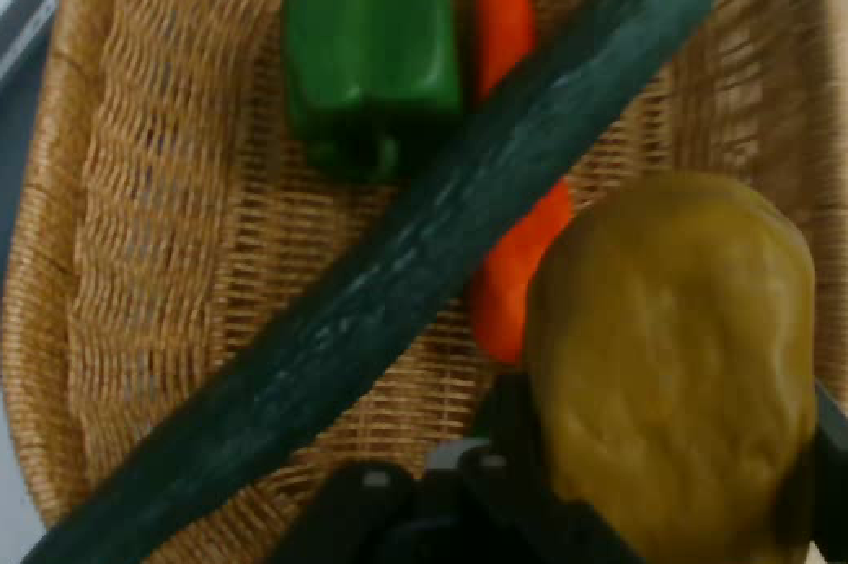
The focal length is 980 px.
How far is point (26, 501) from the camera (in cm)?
35.0
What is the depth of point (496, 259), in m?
0.340
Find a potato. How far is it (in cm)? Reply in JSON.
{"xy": [674, 365], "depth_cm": 14.8}
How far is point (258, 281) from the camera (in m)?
0.373
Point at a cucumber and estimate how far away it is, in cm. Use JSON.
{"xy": [410, 261], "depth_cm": 29.8}
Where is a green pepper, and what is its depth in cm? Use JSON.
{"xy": [372, 41], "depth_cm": 34.4}
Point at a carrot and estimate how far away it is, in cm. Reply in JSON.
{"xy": [507, 35], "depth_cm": 37.4}
